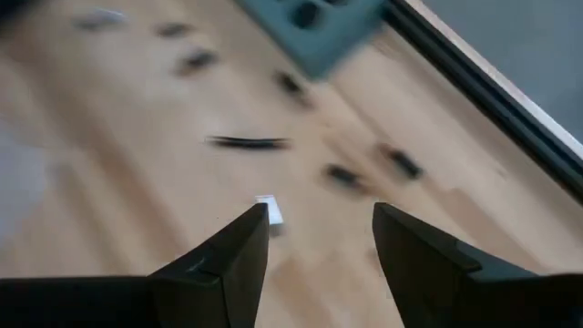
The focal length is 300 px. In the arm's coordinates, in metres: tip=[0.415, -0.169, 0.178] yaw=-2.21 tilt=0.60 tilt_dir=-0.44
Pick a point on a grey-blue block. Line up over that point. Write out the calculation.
Grey-blue block: at (316, 45)
Spot straight below the gripper: (333, 226)
Error right in the picture ≈ -0.012 m
Error up in the picture ≈ 0.174 m
Picture right, in the arm's axes = (cos(yaw), sin(yaw)) = (cos(-2.21), sin(-2.21)) = (-0.597, -0.803)
Picture up, in the arm's axes = (-sin(yaw), cos(yaw)) = (0.803, -0.597)
Move = error right × picture right + error up × picture up = -0.012 × (-0.597, -0.803) + 0.174 × (0.803, -0.597) = (0.147, -0.094) m
Goal = tip + move = (0.415, -0.169) + (0.147, -0.094) = (0.562, -0.263) m
Length of the move = √(0.147² + (-0.094)²) = 0.174 m
Lined up to begin with (within 0.02 m)? 0.174 ≥ 0.02, so no
